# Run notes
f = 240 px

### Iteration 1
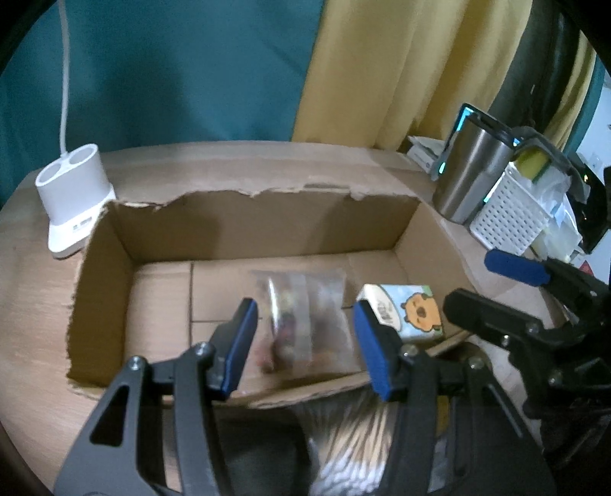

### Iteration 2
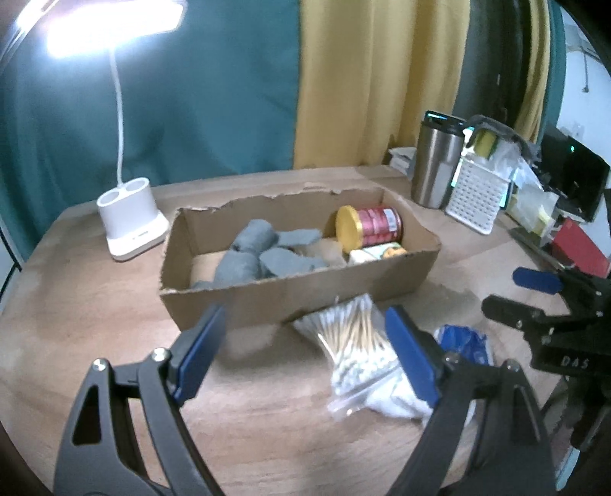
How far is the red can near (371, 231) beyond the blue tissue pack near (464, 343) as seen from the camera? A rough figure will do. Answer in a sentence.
From the viewpoint, the red can near (371, 231) is farther than the blue tissue pack near (464, 343) by approximately 0.08 m.
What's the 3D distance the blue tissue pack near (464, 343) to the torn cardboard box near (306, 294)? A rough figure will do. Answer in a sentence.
The real-world distance between the blue tissue pack near (464, 343) and the torn cardboard box near (306, 294) is approximately 0.16 m.
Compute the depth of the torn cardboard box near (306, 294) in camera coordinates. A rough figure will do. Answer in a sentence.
The distance from the camera to the torn cardboard box near (306, 294) comes out to 0.18 m.
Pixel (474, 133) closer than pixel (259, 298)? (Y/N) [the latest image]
N.
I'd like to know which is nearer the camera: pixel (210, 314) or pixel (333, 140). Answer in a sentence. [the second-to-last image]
From the camera's viewpoint, the closer of pixel (210, 314) and pixel (333, 140) is pixel (210, 314).
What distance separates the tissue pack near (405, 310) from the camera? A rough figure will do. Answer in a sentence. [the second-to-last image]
The distance from the camera to the tissue pack near (405, 310) is 0.16 m.
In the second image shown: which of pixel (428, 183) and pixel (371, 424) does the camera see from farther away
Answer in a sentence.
Of pixel (428, 183) and pixel (371, 424), the more distant from the viewpoint is pixel (428, 183).
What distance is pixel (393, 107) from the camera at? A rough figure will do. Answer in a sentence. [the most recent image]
In camera coordinates, pixel (393, 107) has a depth of 0.48 m.
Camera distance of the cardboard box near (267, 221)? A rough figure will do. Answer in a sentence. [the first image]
Judging by eye, the cardboard box near (267, 221) is 0.17 m from the camera.
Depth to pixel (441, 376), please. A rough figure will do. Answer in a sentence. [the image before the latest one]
Pixel (441, 376) sits 0.06 m from the camera.
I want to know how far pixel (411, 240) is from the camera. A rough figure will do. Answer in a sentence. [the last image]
The depth of pixel (411, 240) is 0.25 m.
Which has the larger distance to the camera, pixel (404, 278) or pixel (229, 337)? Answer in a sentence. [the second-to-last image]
In terms of distance to the camera, between pixel (404, 278) and pixel (229, 337) the larger belongs to pixel (404, 278).
